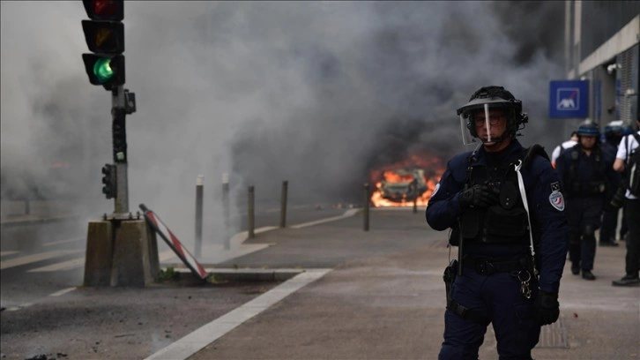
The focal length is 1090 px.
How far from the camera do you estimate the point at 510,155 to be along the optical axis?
5.38m

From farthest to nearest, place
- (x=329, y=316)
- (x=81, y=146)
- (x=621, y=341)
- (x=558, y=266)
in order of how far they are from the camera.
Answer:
1. (x=81, y=146)
2. (x=329, y=316)
3. (x=621, y=341)
4. (x=558, y=266)

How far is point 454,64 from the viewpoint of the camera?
23.2 meters

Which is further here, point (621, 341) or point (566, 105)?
point (566, 105)

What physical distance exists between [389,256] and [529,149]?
8.95 meters

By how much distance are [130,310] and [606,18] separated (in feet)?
78.3

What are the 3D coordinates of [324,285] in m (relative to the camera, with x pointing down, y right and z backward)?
(1.10, 0.05, -11.36)

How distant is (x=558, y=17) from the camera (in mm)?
29578

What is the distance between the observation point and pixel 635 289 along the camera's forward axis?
10.5 m

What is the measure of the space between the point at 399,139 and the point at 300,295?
20.3 m

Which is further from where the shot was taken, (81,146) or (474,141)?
(81,146)

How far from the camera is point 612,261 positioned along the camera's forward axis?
13359 mm

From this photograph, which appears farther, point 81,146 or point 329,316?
point 81,146

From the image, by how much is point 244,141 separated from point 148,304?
9.73m

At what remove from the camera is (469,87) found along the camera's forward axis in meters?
24.3

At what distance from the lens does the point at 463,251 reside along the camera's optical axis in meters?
5.35

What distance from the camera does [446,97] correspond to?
25266 millimetres

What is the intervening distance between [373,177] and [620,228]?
16302mm

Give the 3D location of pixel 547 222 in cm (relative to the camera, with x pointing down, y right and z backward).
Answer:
(20, 109, -521)

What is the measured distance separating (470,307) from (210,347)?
10.6 ft

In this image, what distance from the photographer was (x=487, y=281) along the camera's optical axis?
5.24 metres

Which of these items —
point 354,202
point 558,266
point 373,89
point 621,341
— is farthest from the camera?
point 354,202

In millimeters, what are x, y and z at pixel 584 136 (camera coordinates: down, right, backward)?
(-458, 2768, -11445)
